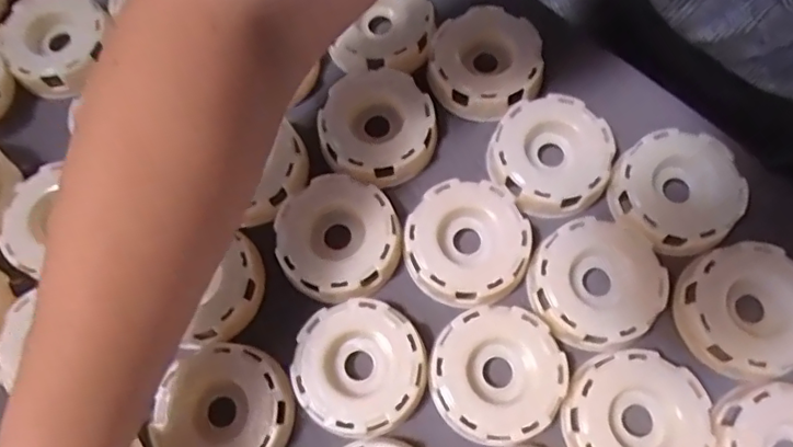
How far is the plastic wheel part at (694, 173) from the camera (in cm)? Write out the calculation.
Opposite edges: (607, 191), (748, 191)
Actual size ≈ 7.6 cm
Apparent size = 748 − 607 = 141 px
Focal length ≈ 610 px
Depth = focal length × actual size / apparent size = 610 × 7.6 / 141 = 32.9 cm
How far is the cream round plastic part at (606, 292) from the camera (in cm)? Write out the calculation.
Opposite edges: (526, 286), (669, 286)
Actual size ≈ 7.3 cm
Apparent size = 669 − 526 = 143 px
Depth = focal length × actual size / apparent size = 610 × 7.3 / 143 = 31.1 cm
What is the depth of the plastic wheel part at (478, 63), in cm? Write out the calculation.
Opposite edges: (427, 63), (544, 63)
Actual size ≈ 6.8 cm
Apparent size = 544 − 427 = 117 px
Depth = focal length × actual size / apparent size = 610 × 6.8 / 117 = 35.5 cm
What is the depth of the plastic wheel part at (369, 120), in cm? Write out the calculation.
Opposite edges: (382, 67), (382, 187)
Actual size ≈ 6.8 cm
Apparent size = 187 − 67 = 120 px
Depth = focal length × actual size / apparent size = 610 × 6.8 / 120 = 34.6 cm
